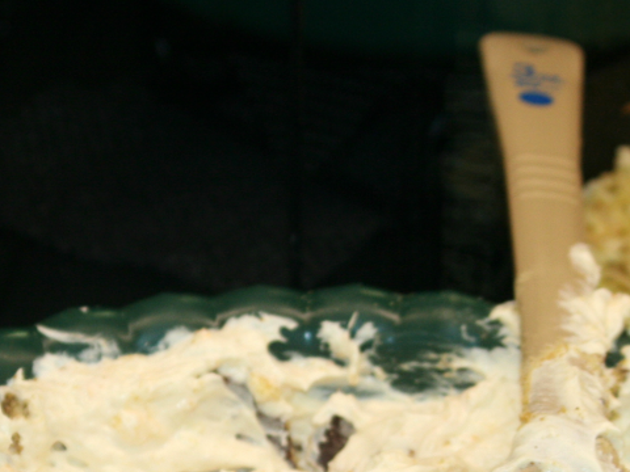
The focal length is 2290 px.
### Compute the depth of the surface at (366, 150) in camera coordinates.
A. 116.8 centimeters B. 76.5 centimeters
A.

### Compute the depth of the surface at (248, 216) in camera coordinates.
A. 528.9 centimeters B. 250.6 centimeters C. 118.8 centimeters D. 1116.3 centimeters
C.

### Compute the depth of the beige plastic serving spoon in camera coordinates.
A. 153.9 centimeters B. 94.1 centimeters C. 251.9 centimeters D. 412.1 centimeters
B.

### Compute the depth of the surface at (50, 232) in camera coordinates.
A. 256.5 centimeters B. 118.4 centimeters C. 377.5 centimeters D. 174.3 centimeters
B.

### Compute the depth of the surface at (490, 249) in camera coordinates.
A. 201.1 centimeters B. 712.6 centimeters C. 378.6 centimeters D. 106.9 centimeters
D.

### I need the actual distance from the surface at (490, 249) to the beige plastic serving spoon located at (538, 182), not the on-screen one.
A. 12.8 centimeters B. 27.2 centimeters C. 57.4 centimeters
A.

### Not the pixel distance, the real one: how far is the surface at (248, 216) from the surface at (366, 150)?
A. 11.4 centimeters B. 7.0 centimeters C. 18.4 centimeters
B.

